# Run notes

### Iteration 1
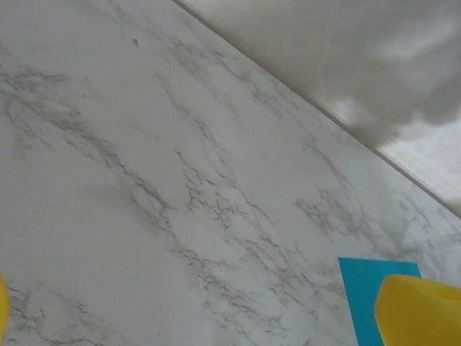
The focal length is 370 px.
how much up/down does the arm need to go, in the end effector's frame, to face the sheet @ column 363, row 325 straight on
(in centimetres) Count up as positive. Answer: -25.6

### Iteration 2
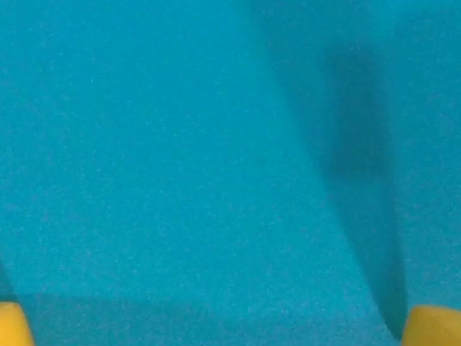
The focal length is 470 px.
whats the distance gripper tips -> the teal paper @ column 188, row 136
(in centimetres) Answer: 3.9

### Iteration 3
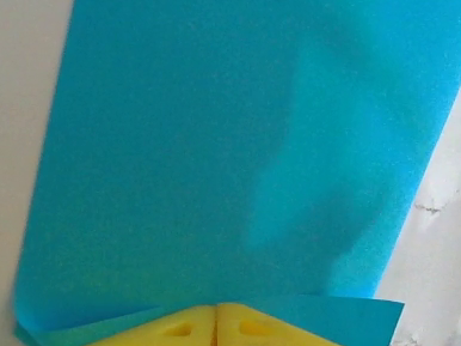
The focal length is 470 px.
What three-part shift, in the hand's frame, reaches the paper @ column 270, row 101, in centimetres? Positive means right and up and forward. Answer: [1.0, 4.5, 0.9]

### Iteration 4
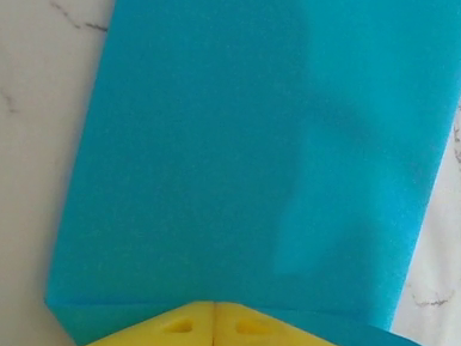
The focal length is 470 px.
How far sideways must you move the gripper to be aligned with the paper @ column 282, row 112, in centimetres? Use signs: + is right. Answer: 1.4

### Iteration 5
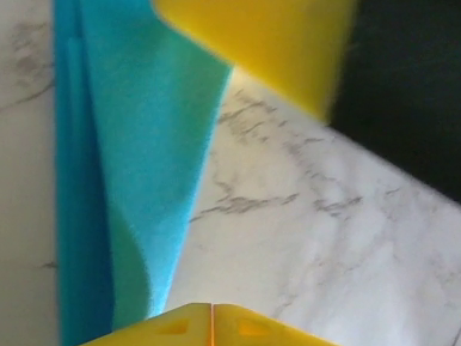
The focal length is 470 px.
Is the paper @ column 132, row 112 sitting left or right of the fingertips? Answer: left
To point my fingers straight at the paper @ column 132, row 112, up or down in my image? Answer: up

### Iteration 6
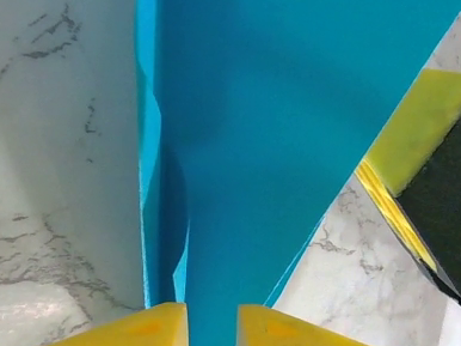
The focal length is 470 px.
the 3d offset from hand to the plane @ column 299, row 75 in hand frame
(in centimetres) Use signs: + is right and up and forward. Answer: [1.9, 4.1, 3.6]
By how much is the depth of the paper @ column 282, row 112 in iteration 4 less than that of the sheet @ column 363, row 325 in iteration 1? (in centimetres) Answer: 29.3
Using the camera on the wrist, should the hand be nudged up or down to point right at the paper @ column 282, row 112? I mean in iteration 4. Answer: up
